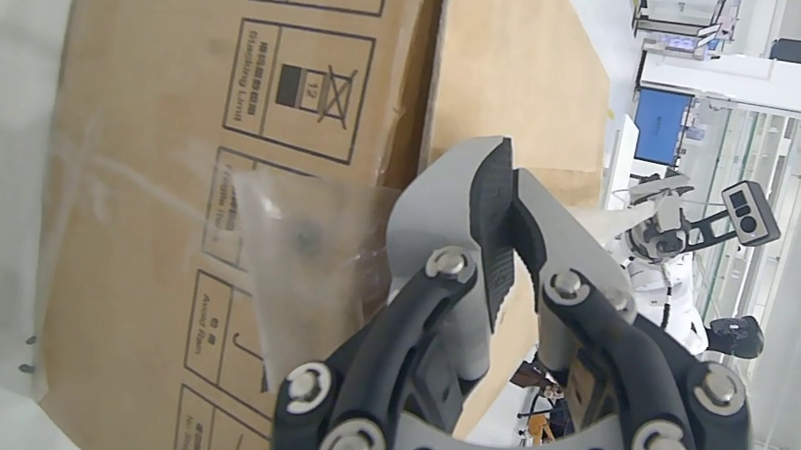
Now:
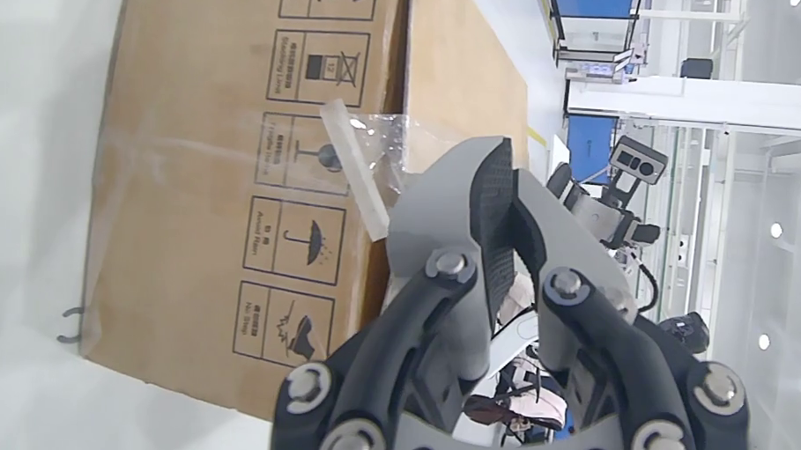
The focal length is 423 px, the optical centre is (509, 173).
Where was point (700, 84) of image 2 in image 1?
[790, 69]
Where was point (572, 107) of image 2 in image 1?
[645, 81]
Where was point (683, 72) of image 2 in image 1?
[773, 53]
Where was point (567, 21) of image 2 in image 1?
out of view
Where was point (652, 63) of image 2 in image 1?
[739, 40]
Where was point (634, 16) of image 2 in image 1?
out of view
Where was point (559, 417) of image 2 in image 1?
hidden
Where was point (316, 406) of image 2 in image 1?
on the gripper
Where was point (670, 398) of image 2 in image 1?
on the gripper
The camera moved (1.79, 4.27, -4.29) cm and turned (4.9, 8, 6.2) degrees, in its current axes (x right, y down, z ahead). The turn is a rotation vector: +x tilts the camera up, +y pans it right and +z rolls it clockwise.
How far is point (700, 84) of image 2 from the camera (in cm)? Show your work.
Same point in image 1: (790, 69)
Lens distortion: small
Without the rotation = (790, 69) rotated by (-4.9, -8, -6.2) degrees = (698, 89)
Disparity in y = 89 - 84 = 5 px, too small to triangulate
Depth ≈ 588.0 cm
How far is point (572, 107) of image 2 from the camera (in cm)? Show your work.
Same point in image 1: (645, 81)
Lens distortion: small
Without the rotation = (645, 81) rotated by (-4.9, -8, -6.2) degrees = (573, 110)
Disparity in y = 110 - 107 = 3 px, too small to triangulate
Depth ≈ 616.8 cm
